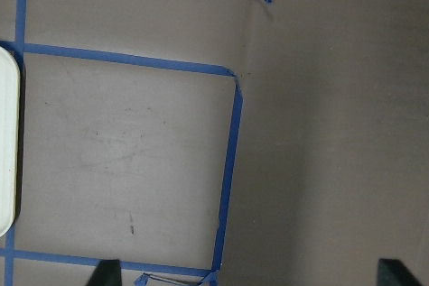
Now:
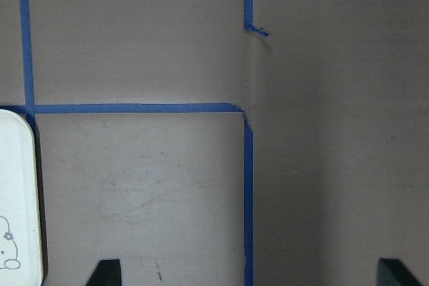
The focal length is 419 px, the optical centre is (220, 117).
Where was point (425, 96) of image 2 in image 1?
[416, 84]
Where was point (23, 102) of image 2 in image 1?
[12, 38]
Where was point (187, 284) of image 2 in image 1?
[158, 241]
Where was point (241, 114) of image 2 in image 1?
[234, 79]
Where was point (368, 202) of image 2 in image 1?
[346, 181]
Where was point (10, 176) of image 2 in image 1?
out of view
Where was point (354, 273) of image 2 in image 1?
[323, 248]
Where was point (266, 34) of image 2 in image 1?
[270, 1]
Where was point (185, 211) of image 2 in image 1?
[165, 169]
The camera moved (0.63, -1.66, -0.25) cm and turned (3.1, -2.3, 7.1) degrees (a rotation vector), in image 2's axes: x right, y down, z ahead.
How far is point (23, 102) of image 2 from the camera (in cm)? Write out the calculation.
Same point in image 1: (12, 38)
Lens distortion: small
With the camera's turn undone = (12, 38) rotated by (-3.1, 2.3, -7.1) degrees = (27, 87)
Parallax in y = 87 - 102 = -15 px
Pixels from centre = 87 - 117 = -30 px
Depth = (focal length * move down - pixels from centre * move ahead) / parallax = (419 * (-1.66) - (-30) * (-0.25)) / (-15) = (-695.54 - 7.5) / (-15) = -703.04 / (-15) = 46.9 cm
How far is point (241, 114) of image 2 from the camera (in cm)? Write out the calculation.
Same point in image 1: (234, 79)
Lens distortion: small
With the camera's turn undone = (234, 79) rotated by (-3.1, 2.3, -7.1) degrees = (247, 99)
Parallax in y = 99 - 114 = -15 px
Pixels from centre = 99 - 117 = -18 px
Depth = (focal length * move down - pixels from centre * move ahead) / parallax = (419 * (-1.66) - (-18) * (-0.25)) / (-15) = (-695.54 - 4.5) / (-15) = -700.04 / (-15) = 46.7 cm
